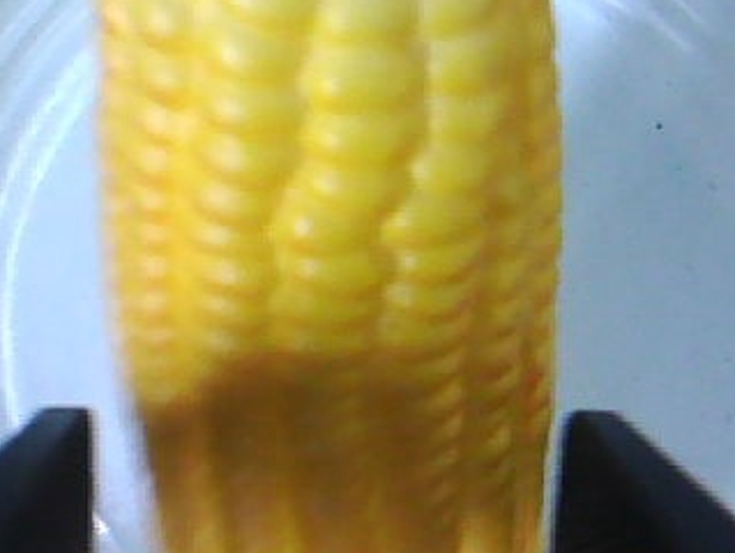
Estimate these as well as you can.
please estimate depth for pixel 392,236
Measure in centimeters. Around 9.7 cm
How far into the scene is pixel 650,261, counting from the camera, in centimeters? Around 17.6 cm
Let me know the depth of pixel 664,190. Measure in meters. Around 0.174 m
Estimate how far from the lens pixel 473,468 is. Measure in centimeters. Around 10.9 cm
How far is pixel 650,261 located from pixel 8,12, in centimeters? Around 11.3 cm
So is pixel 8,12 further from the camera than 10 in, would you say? Nope
